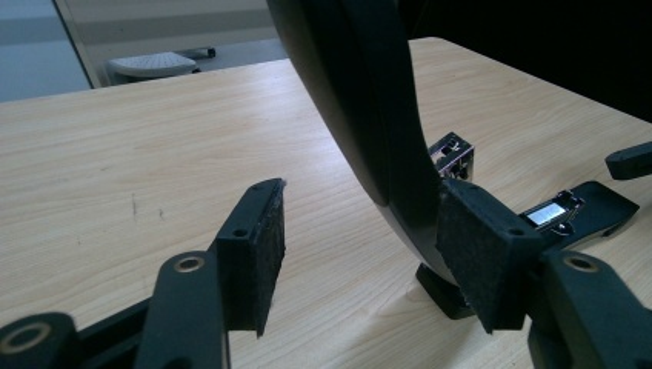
1. Are the camera and pixel (502, 148) separated by more than 300 mm? Yes or no?
Yes.
2. What's the distance between pixel (28, 236) and pixel (185, 59)?
1816 mm.
3. Hey, which is nearer the camera, pixel (28, 236) or pixel (395, 176)?
Pixel (395, 176).
4. Next: depth of pixel (277, 345) minus depth of pixel (392, 46).
138 mm.
5. Tell me if pixel (94, 151) is nearer to the camera than 200 mm. Yes or no?
No.
6. Pixel (395, 176) is how far from pixel (502, 148)?
357 mm.
7. Quick check: how far is pixel (277, 345) from pixel (392, 46)?
199 mm.
8. Tell me the distance from the camera to pixel (185, 59).
1841 mm.
